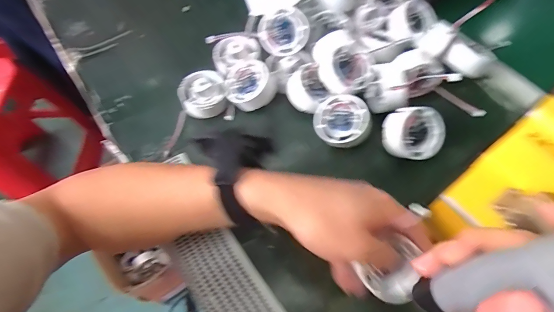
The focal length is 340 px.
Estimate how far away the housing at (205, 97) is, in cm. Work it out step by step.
Edges: (177, 94), (225, 94)
Physical size ≈ 5.9 cm
Size in the image = 225 - 177 = 48 px
Depth = focal length · physical size / size in the image = 340 · 5.9 / 48 = 41.8 cm
